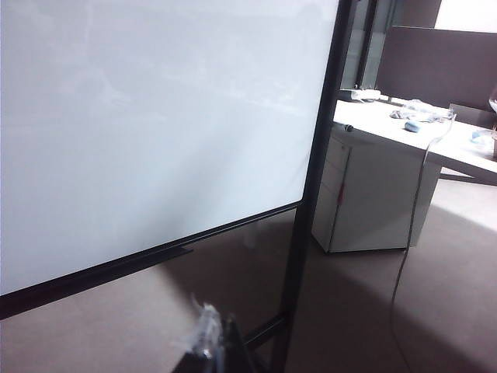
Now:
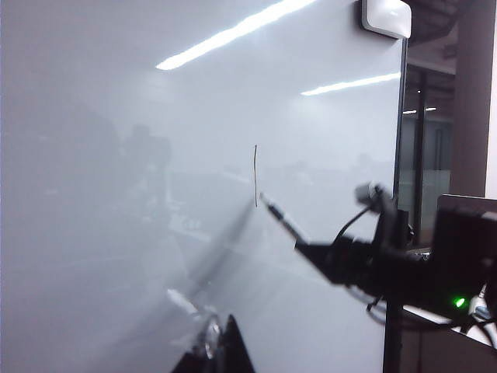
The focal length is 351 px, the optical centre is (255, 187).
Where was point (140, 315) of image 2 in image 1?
out of view
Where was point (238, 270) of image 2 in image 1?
out of view
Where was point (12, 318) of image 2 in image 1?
out of view
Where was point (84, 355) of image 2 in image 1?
out of view
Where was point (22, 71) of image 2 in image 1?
out of view
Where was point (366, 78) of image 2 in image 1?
out of view
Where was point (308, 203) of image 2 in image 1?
out of view
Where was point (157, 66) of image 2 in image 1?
out of view
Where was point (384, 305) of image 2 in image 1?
moved
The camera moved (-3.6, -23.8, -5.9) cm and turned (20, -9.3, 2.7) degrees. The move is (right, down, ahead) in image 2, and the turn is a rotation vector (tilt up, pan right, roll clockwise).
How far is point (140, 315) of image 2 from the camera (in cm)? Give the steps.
In image 1: out of view, so can't triangulate
Depth by eye ≈ 46.5 cm
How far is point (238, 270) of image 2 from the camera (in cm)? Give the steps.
In image 1: out of view, so can't triangulate
Depth by eye ≈ 55.1 cm
